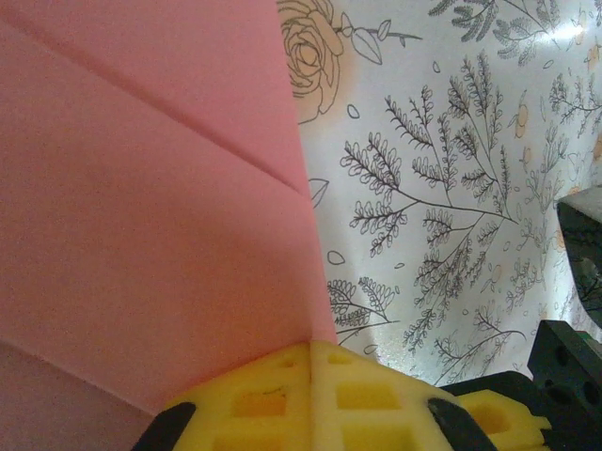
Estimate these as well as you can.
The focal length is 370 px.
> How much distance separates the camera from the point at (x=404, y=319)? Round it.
5 inches
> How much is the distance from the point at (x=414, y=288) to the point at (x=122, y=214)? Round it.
4 inches
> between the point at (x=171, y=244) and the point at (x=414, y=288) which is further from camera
the point at (x=414, y=288)
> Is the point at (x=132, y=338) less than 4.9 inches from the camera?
yes
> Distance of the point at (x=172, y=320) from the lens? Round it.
3 inches
